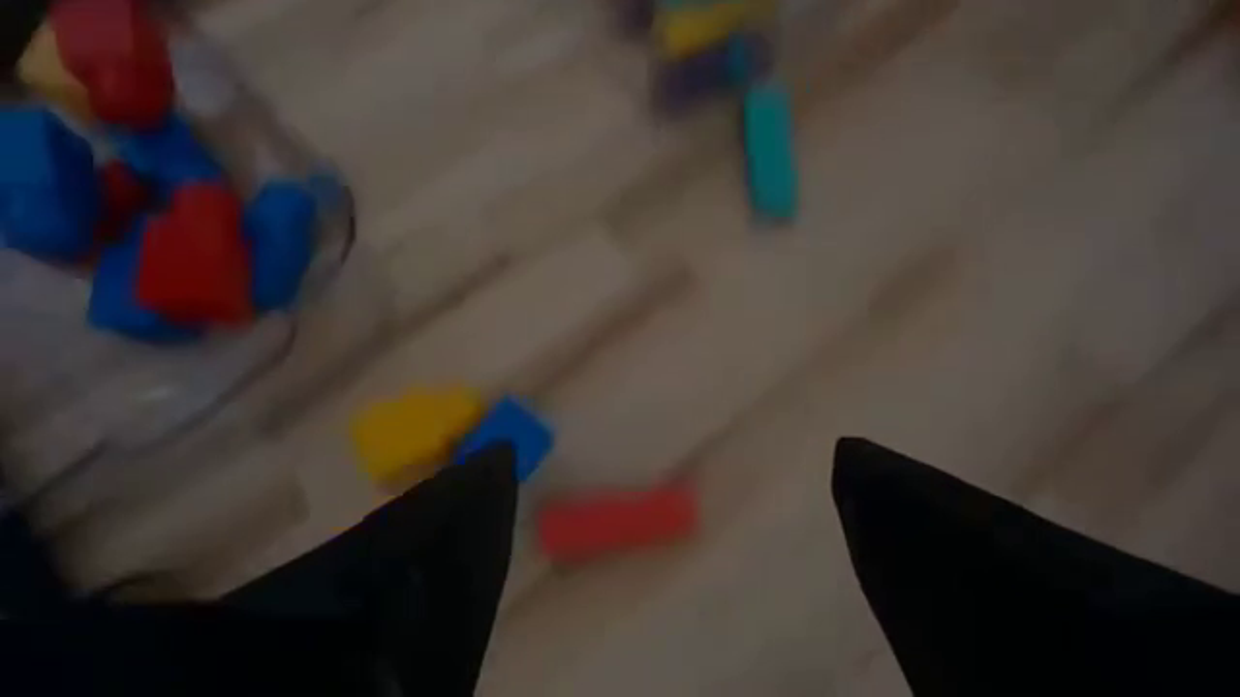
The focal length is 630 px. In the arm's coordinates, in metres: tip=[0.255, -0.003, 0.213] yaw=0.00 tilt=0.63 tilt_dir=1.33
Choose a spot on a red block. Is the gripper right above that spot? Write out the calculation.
Red block: at (591, 525)
Where the gripper would land: (576, 501)
Offset right in the picture ≈ 0.008 m
Offset up in the picture ≈ -0.011 m
Picture right, in the arm's axes = (cos(yaw), sin(yaw)) = (cos(0.00), sin(0.00)) = (1.000, 0.000)
Picture up, in the arm's axes = (-sin(yaw), cos(yaw)) = (0.000, 1.000)
Move = offset right × picture right + offset up × picture up = 0.008 × (1.000, 0.000) + (-0.011) × (0.000, 1.000) = (0.008, -0.011) m
Goal = tip + move = (0.255, -0.003) + (0.008, -0.011) = (0.263, -0.014) m
Distance to move = √(0.008² + (-0.011)²) = 0.014 m
Lined up (within 0.02 m)? 0.014 < 0.02, so yes
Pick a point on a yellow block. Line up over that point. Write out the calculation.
Yellow block: at (411, 426)
Where the gripper would land: (576, 501)
Offset right in the picture ≈ -0.077 m
Offset up in the picture ≈ 0.033 m
Picture right, in the arm's axes = (cos(yaw), sin(yaw)) = (cos(0.00), sin(0.00)) = (1.000, 0.000)
Picture up, in the arm's axes = (-sin(yaw), cos(yaw)) = (0.000, 1.000)
Move = offset right × picture right + offset up × picture up = -0.077 × (1.000, 0.000) + 0.033 × (0.000, 1.000) = (-0.077, 0.033) m
Goal = tip + move = (0.255, -0.003) + (-0.077, 0.033) = (0.178, 0.030) m
Distance to move = √((-0.077)² + 0.033²) = 0.084 m
Already lined up (within 0.02 m)? 0.084 ≥ 0.02, so no
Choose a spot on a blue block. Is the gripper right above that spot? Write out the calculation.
Blue block: at (768, 103)
Where the gripper would land: (576, 501)
Offset right in the picture ≈ 0.108 m
Offset up in the picture ≈ 0.227 m
Picture right, in the arm's axes = (cos(yaw), sin(yaw)) = (cos(0.00), sin(0.00)) = (1.000, 0.000)
Picture up, in the arm's axes = (-sin(yaw), cos(yaw)) = (0.000, 1.000)
Move = offset right × picture right + offset up × picture up = 0.108 × (1.000, 0.000) + 0.227 × (0.000, 1.000) = (0.108, 0.227) m
Goal = tip + move = (0.255, -0.003) + (0.108, 0.227) = (0.363, 0.224) m
Distance to move = √(0.108² + 0.227²) = 0.251 m
Lined up (within 0.02 m)? 0.251 ≥ 0.02, so no
